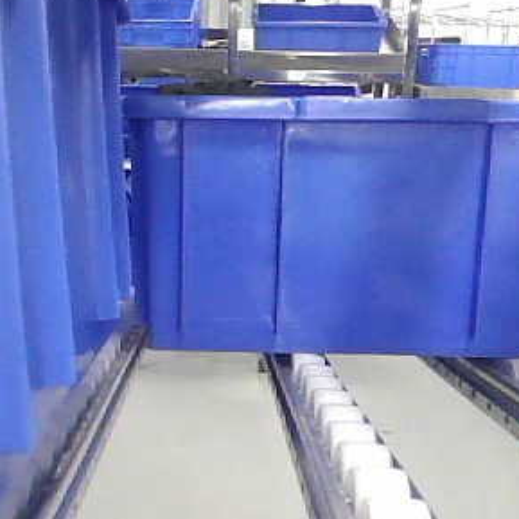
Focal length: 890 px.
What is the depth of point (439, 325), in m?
0.612
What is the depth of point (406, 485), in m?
0.387
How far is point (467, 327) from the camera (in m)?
0.612
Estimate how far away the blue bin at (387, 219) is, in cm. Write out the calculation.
True size ≈ 16.6 cm
Edge pixels: (385, 353), (389, 101)
Size in the image = sqrt((389 - 385)^2 + (353 - 101)^2) = 252 px
Distance from the camera = focal length * true size / size in the image = 890 * 16.6 / 252 = 58.6 cm
